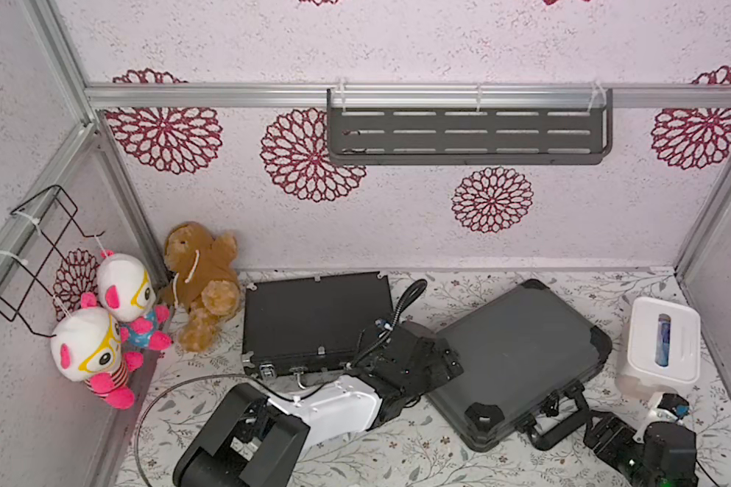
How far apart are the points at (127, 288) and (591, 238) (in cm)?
95.5
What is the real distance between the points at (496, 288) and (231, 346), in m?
0.581
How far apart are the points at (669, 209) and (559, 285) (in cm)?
27.2
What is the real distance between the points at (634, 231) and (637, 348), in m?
0.336
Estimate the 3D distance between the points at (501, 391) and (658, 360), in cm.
31.1
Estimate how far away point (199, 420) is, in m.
1.008
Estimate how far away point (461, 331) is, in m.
1.010
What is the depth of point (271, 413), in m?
0.562
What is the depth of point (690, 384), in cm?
96.2
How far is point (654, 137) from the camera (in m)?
1.036
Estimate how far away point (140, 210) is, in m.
1.123
